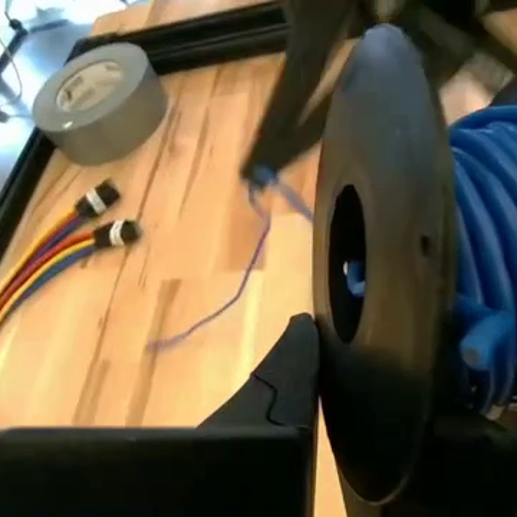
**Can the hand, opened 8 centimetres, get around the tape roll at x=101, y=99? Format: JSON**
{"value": false}

